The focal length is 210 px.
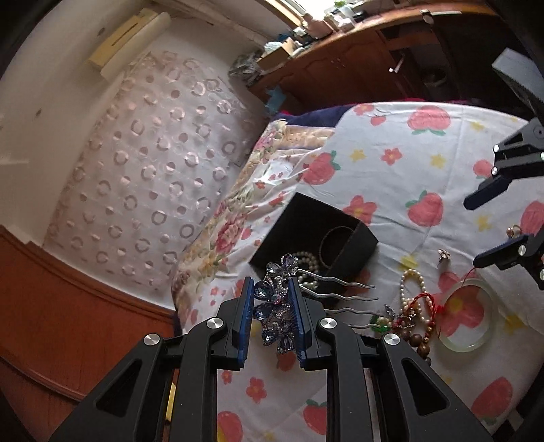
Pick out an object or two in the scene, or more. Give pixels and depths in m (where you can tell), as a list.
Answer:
- hair comb (277, 306): 0.124 m
- dark bangle (336, 245)

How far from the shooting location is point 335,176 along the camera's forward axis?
0.337m

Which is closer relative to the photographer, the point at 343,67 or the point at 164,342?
the point at 164,342

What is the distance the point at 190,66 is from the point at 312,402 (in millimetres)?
2370

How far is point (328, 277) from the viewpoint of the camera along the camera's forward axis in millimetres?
205

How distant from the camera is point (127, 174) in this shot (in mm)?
1525

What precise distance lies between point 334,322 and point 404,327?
5.82 inches

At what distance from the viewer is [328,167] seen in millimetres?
358

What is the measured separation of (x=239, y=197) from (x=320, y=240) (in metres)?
0.984

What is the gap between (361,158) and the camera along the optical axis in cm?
30.9

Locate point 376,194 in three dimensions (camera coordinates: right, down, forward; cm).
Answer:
(14.6, -5.0, 26.2)

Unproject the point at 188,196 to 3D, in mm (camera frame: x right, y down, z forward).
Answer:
(-810, -336, 1900)

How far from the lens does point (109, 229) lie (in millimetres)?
1556

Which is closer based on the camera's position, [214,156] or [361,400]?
[361,400]

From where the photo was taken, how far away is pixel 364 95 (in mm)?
1156

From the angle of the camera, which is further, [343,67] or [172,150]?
[172,150]

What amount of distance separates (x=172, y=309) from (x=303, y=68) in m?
2.683

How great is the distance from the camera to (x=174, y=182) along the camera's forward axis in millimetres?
1792
